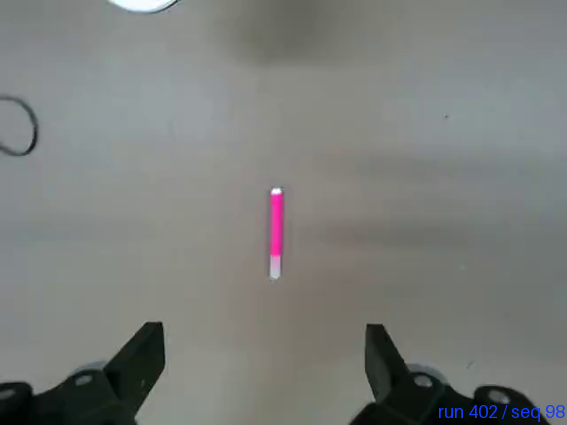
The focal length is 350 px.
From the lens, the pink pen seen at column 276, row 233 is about 49 cm away.
